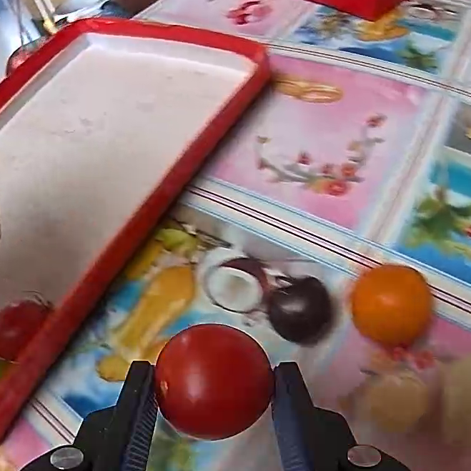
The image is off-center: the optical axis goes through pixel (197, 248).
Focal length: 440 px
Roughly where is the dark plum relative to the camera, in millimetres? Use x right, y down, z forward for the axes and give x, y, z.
(36, 22, 174)

